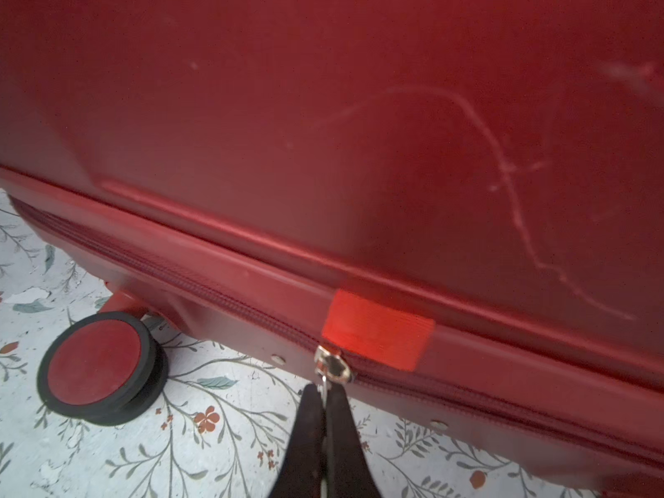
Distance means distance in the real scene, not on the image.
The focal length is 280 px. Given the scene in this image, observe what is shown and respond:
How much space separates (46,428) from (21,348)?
0.218 feet

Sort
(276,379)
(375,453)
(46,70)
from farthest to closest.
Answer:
(276,379) > (375,453) > (46,70)

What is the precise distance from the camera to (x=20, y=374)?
192 mm

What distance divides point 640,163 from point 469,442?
182 mm

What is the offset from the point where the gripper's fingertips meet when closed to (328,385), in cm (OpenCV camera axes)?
(0.1, -0.3, 0.8)

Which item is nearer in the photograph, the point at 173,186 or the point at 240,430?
the point at 173,186

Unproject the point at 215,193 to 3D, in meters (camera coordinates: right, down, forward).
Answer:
(-0.028, -0.012, 0.065)

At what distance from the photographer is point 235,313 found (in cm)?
12.0

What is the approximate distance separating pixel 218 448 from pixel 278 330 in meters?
0.12

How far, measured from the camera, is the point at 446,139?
0.04 m

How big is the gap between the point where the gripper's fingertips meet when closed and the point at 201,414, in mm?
138

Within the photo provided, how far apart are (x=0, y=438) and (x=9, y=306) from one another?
0.328 ft

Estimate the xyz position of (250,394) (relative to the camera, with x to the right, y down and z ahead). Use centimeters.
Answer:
(-5.8, 9.6, 19.7)

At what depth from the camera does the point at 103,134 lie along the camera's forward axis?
0.06m

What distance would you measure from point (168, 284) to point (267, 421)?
0.386ft

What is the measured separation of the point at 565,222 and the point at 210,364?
222 millimetres

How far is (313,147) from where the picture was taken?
51 mm

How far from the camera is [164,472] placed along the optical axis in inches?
6.62

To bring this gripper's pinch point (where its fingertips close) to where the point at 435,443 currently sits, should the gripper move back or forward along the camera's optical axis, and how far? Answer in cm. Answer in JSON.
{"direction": "forward", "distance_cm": 9.3}

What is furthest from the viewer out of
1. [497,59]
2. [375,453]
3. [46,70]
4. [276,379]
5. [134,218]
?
[276,379]

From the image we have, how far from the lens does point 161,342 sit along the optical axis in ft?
0.70

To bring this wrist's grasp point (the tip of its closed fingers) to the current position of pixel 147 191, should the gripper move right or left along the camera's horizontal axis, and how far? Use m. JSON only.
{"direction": "left", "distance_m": 0.047}

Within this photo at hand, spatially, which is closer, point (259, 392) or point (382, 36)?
point (382, 36)

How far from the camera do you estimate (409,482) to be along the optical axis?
176mm

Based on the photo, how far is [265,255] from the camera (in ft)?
0.25

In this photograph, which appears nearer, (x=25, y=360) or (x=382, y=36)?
(x=382, y=36)

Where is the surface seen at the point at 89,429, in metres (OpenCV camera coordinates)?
(-0.158, 0.110, 0.177)
